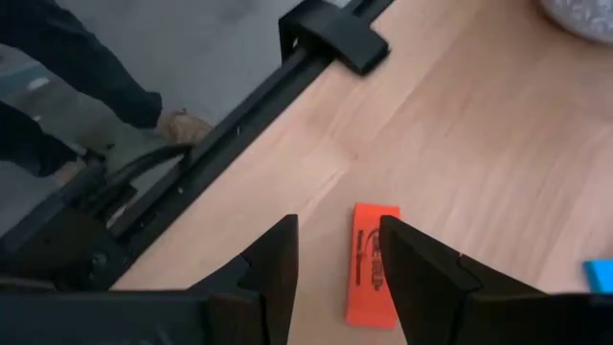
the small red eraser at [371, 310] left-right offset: Right by 14 mm
